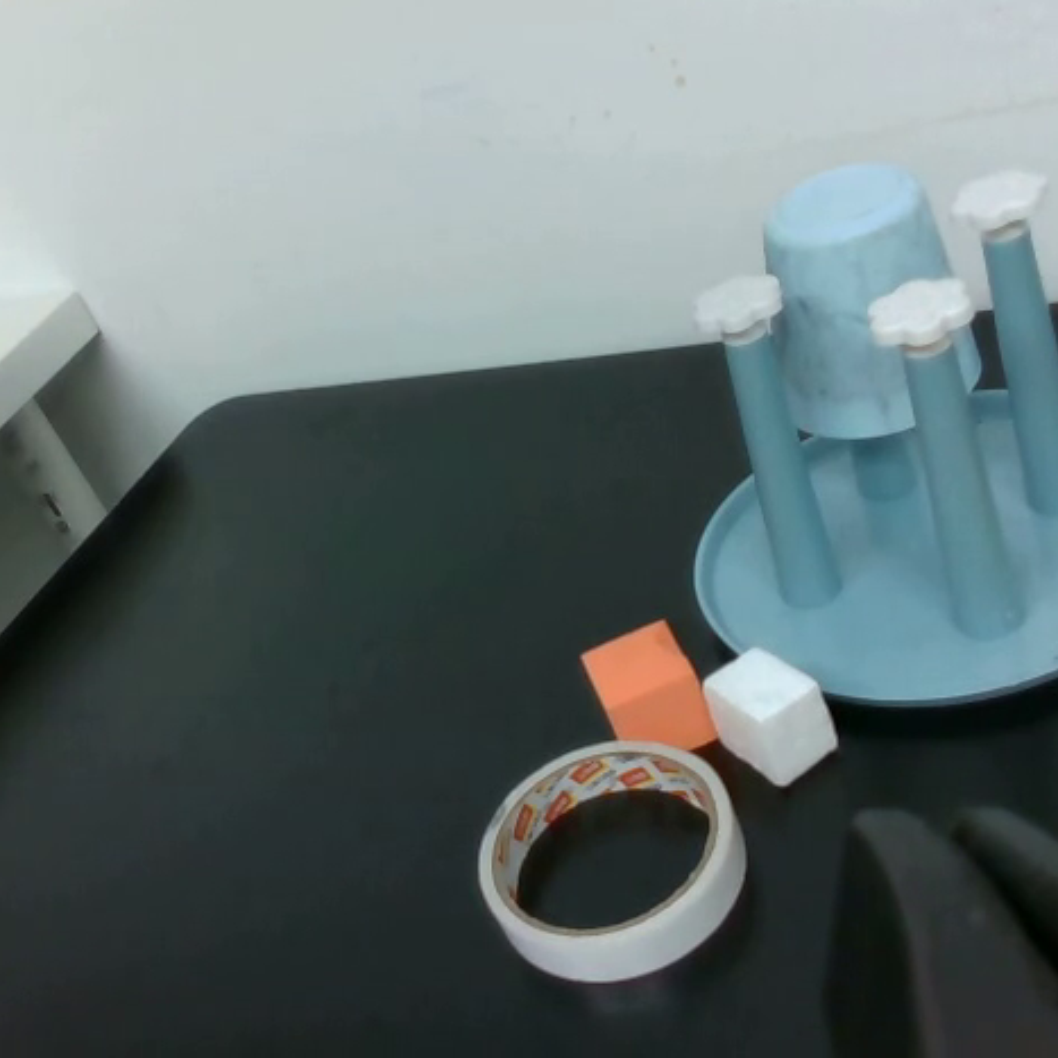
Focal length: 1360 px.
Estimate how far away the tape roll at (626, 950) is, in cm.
43.2
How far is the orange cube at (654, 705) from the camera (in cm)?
49.0
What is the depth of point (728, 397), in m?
0.66
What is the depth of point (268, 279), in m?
0.90
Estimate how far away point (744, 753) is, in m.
0.47
